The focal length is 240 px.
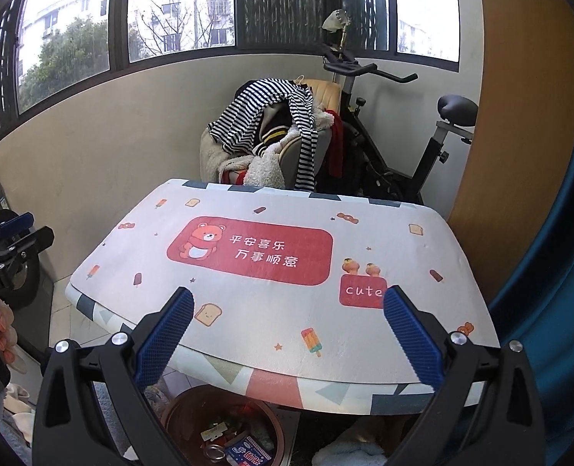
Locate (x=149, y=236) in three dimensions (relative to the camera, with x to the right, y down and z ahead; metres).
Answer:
(-0.369, 0.011, 0.563)

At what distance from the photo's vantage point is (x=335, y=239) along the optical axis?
54.4 centimetres

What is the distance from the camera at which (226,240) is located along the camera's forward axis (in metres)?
0.550

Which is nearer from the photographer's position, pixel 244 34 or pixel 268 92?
pixel 268 92

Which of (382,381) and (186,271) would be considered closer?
(382,381)

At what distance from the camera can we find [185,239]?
1.806 feet

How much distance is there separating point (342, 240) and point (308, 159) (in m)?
0.461

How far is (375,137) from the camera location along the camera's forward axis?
1.351 m

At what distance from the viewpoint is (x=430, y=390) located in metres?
0.252

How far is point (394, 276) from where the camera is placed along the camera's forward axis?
17.45 inches

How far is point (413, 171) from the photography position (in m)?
1.194

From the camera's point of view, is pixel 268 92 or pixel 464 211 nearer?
pixel 464 211

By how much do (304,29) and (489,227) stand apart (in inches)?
66.86

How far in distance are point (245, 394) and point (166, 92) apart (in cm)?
126.8

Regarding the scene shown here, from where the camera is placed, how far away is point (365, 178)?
1.172 metres

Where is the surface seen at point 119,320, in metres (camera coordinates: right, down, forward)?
(-0.330, 0.177, 0.361)

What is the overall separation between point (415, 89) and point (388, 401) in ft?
4.477
